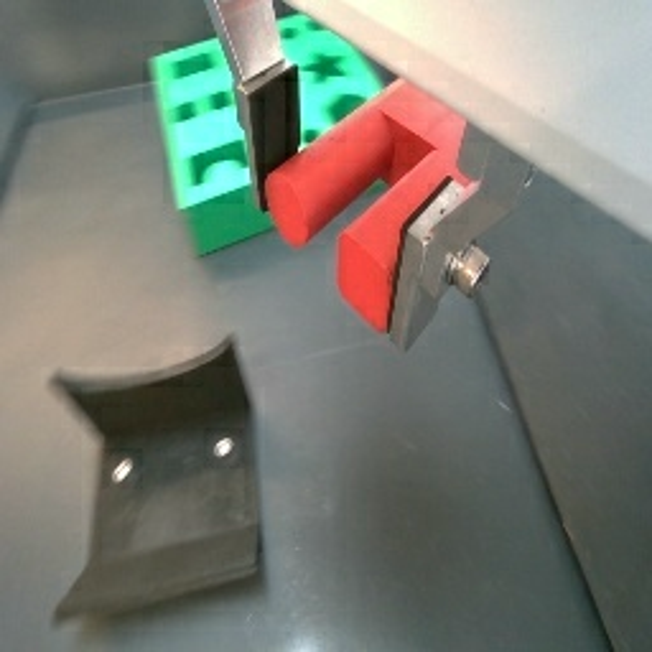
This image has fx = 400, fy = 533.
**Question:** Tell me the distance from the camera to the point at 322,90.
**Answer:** 43.8 cm.

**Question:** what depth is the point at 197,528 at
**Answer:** I'd say 27.6 cm.

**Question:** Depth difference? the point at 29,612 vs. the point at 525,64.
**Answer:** The point at 29,612 sits 19.9 cm further back.

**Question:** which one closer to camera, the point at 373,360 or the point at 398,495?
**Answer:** The point at 398,495 is closest.

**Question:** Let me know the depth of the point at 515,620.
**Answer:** I'd estimate 24.8 cm.

